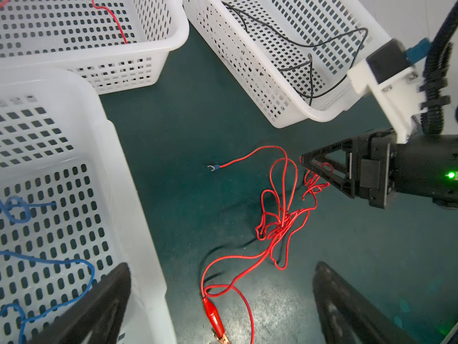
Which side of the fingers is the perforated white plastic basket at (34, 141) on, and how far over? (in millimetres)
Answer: Left by 195 millimetres
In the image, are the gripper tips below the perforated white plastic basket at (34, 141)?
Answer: Yes
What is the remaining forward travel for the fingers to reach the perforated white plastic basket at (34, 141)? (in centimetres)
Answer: Approximately 13.4 centimetres
